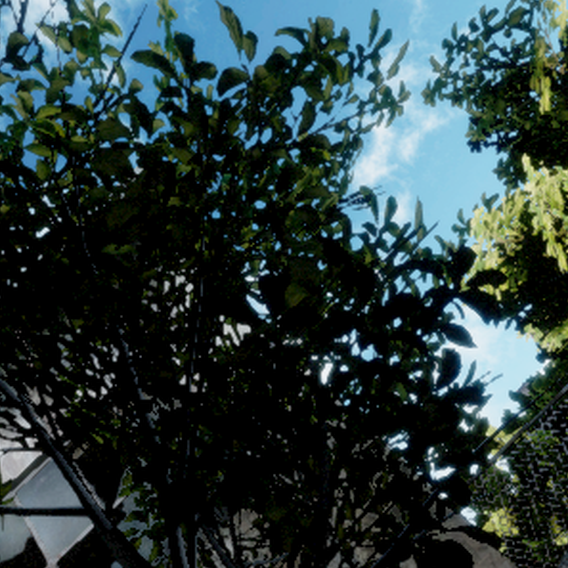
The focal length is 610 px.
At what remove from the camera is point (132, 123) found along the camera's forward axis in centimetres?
389

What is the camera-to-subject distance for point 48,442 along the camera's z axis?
3.45 meters

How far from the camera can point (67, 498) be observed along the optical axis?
1203 cm

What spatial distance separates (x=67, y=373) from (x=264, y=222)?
136 centimetres

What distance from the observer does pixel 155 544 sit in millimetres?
4951

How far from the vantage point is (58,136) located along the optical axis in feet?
10.6

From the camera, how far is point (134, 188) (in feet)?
8.53

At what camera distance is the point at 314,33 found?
10.4 ft

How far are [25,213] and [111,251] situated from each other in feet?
1.79

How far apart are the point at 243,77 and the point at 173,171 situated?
2.50ft

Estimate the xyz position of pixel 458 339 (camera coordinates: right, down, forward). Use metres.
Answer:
(0.79, 0.27, 2.86)

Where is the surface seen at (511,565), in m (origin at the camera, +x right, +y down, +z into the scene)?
(2.19, 2.72, 5.67)

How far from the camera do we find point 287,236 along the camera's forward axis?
3.51m

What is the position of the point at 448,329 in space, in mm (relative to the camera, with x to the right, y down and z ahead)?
(745, 229, 2861)

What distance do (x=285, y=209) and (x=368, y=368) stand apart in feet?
3.42

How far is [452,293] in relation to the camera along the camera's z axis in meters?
2.84
